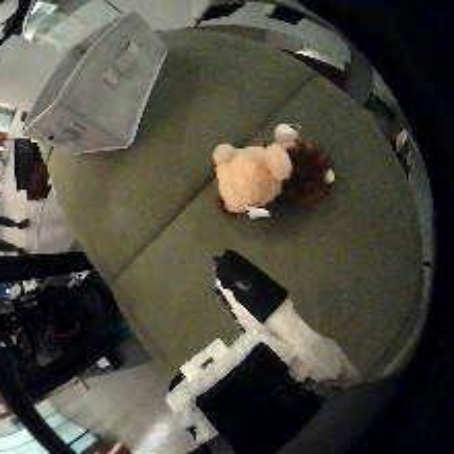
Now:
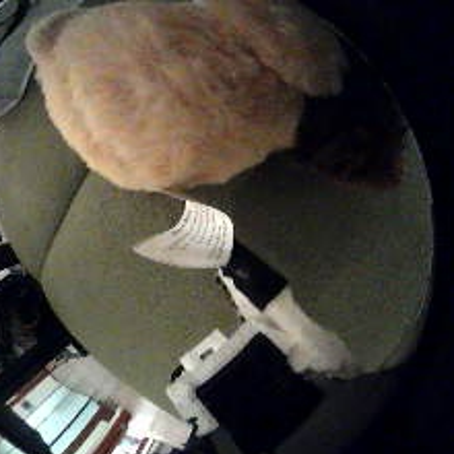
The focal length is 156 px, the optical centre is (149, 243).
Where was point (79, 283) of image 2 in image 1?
[167, 275]
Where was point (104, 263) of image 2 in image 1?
[194, 257]
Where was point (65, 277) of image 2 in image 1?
[153, 272]
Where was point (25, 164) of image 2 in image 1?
[132, 193]
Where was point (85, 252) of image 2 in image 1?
[180, 252]
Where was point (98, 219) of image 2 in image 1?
[194, 231]
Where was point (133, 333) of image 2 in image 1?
[204, 308]
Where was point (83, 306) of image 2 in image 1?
[164, 294]
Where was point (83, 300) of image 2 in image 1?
[166, 288]
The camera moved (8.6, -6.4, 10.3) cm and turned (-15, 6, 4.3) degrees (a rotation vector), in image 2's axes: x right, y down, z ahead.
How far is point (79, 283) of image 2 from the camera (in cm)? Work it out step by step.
Match in image 1: (167, 275)
Lens distortion: too large to triangulate
Estimated depth ≈ 17.0 cm
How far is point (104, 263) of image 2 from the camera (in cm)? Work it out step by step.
Match in image 1: (194, 257)
Lens distortion: small
Without the rotation = (194, 257) rotated by (15, -6, -4.3) degrees = (177, 213)
Parallax in x = 177 − 104 = 73 px
Pixels from centre = 177 − 149 = 28 px
Depth = (focal length × move right − pixels from centre × move ahead) / parallax = (156 × 8.6 − 28 × 10.3) / 73 = (1341.6 − 288.4) / 73 = 1053.2 / 73 = 14.4 cm
